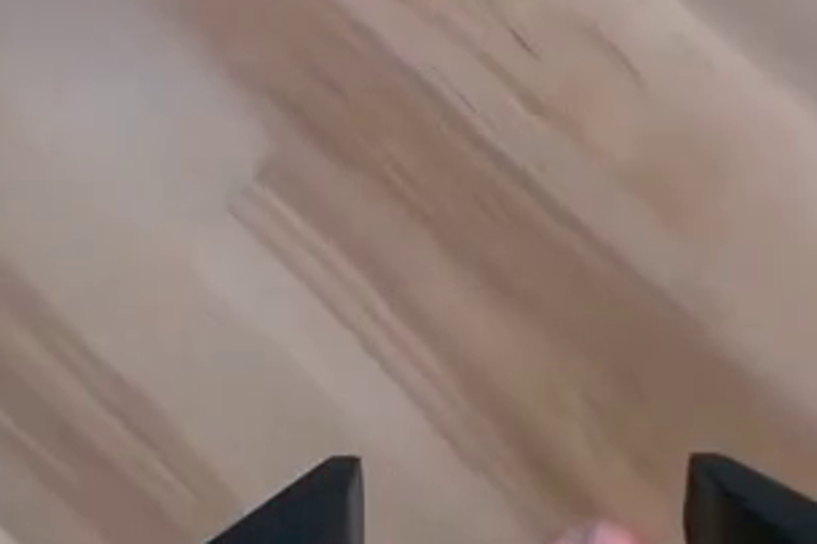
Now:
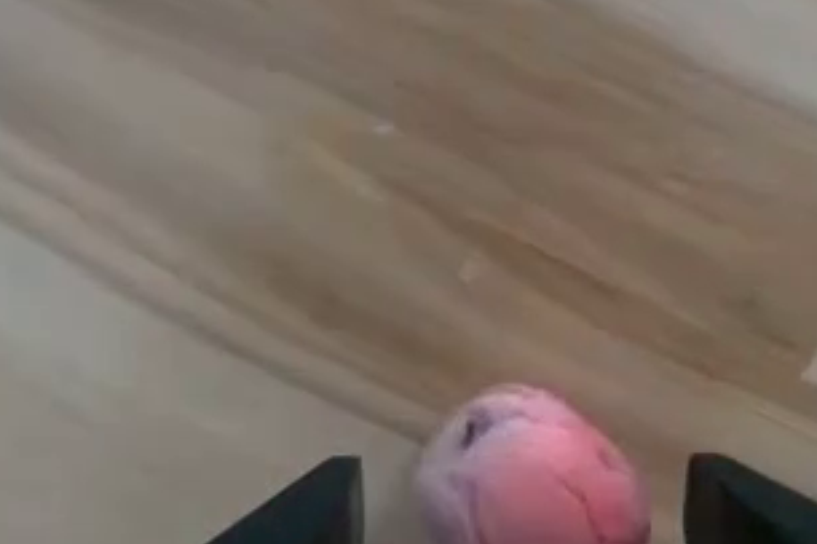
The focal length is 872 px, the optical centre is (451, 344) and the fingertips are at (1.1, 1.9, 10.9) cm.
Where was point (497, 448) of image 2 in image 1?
out of view
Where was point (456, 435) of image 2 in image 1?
[572, 541]
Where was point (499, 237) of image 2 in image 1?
[639, 455]
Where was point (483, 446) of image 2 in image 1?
out of view
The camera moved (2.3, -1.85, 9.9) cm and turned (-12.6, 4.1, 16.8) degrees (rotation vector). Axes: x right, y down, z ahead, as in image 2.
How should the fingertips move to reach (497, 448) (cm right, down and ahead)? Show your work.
In image 1: out of view, so can't triangulate
Estimated depth ≈ 11.2 cm
Right of the camera = (x − centre x) × depth ÷ focal length = (497 − 451) × 11.2 ÷ 872 = 0.6 cm
Down from the camera = (y − centre y) × depth ÷ focal length = (448 − 344) × 11.2 ÷ 872 = 1.3 cm
From the fingertips = (right, down, depth) − fingertips = (0.6, 1.3, 11.2) − (1.1, 1.9, 10.9) = (-0.5, -0.6, 0.3) cm
If I closed now, would that point be between the fingertips? yes
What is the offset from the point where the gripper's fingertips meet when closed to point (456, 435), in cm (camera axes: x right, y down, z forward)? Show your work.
In image 1: (572, 541)
Lens distortion: small
Corrected for the turn = (572, 541) rotated by (12.6, -4.1, -16.8) degrees = (530, 315)
Disparity in y = 315 − 435 = -120 px
Pixels from centre = 315 − 344 = -29 px
Depth = (focal length × move down − pixels from centre × move ahead) ÷ disparity = (872 × (-1.85) − (-29) × 9.9) ÷ (-120) = (-1613.2 − (-287.1)) ÷ (-120) = -1326.1 ÷ (-120) = 11.1 cm
Right of the camera = (x − centre x) × depth ÷ focal length = (456 − 451) × 11.1 ÷ 872 = 0.1 cm
Down from the camera = (y − centre y) × depth ÷ focal length = (435 − 344) × 11.1 ÷ 872 = 1.2 cm
From the fingertips = (right, down, depth) − fingertips = (0.1, 1.2, 11.1) − (1.1, 1.9, 10.9) = (-1.0, -0.7, 0.2) cm
If I closed now, would that point be between the fingertips? yes
